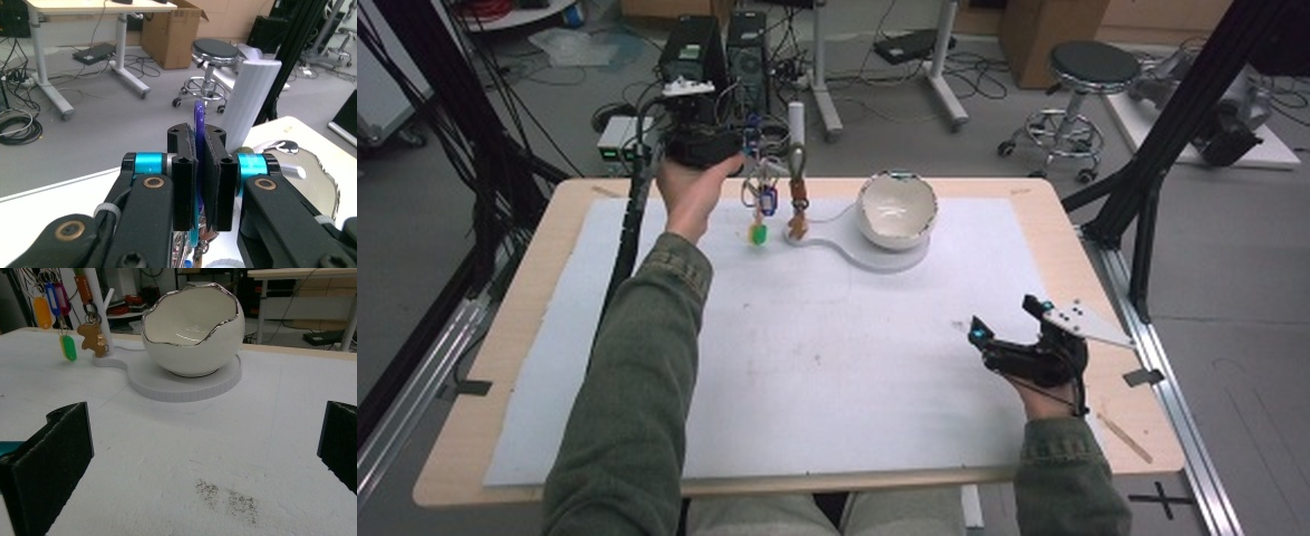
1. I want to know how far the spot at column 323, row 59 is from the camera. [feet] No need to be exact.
10 feet
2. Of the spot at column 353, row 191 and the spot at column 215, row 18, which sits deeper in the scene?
The spot at column 215, row 18
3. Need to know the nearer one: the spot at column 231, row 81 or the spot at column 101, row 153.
The spot at column 101, row 153
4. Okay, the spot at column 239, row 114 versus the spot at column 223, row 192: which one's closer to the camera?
The spot at column 223, row 192
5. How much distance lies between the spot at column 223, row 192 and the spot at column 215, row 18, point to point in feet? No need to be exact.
10 feet
